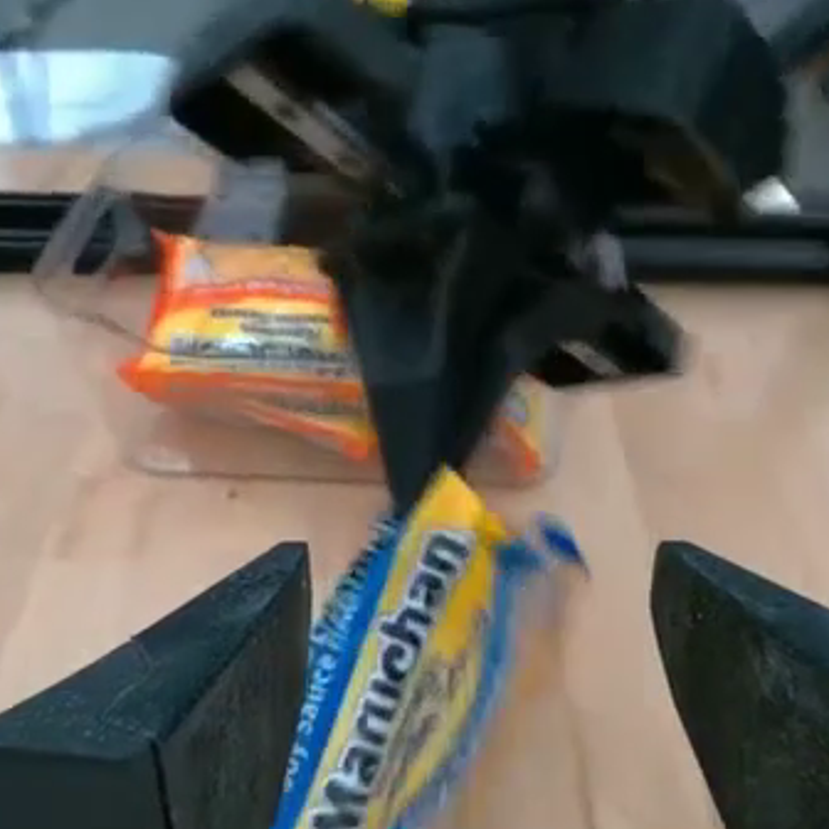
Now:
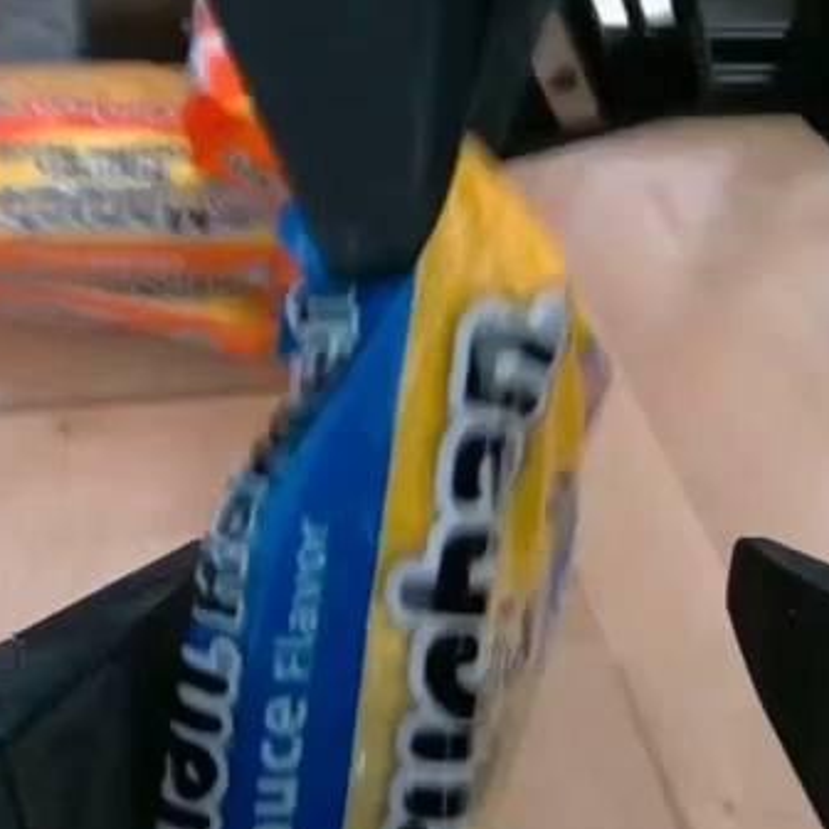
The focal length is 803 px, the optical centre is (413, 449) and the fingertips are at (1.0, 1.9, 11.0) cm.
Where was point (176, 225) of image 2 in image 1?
[321, 371]
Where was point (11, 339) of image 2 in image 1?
[210, 426]
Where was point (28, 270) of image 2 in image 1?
[224, 390]
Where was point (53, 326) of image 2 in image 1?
[236, 424]
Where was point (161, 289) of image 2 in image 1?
[308, 409]
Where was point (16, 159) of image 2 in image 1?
[228, 318]
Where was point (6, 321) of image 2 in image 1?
[207, 418]
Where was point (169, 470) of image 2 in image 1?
[290, 528]
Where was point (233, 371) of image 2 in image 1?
[346, 465]
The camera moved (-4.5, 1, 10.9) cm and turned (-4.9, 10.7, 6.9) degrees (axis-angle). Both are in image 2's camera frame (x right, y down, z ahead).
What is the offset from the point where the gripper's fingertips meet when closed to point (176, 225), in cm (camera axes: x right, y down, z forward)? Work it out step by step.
Same point in image 1: (321, 371)
Lens distortion: small
Corrected for the turn = (321, 371) rotated by (4.9, -10.7, -6.9) degrees = (148, 318)
Parallax in y = 318 - 225 = 93 px
Pixels from centre = 318 - 449 = -131 px
Depth = (focal length * move down - pixels from centre * move ahead) / parallax = (803 * 1 - (-131) * 10.9) / 93 = (803 - (-1427.9)) / 93 = 2230.9 / 93 = 24.0 cm
Right of the camera = (x - centre x) * depth / focal length = (176 - 413) * 24.0 / 803 = -7.1 cm
Down from the camera = (y - centre y) * depth / focal length = (225 - 449) * 24.0 / 803 = -6.7 cm
From the fingertips = (right, down, depth) - fingertips = (-7.1, -6.7, 24.0) - (1.0, 1.9, 11.0) = (-8.1, -8.6, 13.0) cm
Between the fingers? no
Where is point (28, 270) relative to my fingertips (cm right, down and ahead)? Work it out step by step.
Same point in image 1: (224, 390)
Lens distortion: small
Corrected for the turn = (224, 390) rotated by (4.9, -10.7, -6.9) degrees = (43, 349)
Parallax in y = 349 - 270 = 79 px
Pixels from centre = 349 - 449 = -100 px
Depth = (focal length * move down - pixels from centre * move ahead) / parallax = (803 * 1 - (-100) * 10.9) / 79 = (803 - (-1090)) / 79 = 1893 / 79 = 24.0 cm
Right of the camera ~ -11.6 cm
Down from the camera ~ -5.4 cm
From the fingertips = (right, down, depth) - fingertips = (-11.6, -5.4, 24.0) - (1.0, 1.9, 11.0) = (-12.6, -7.3, 13.0) cm
Between the fingers? no
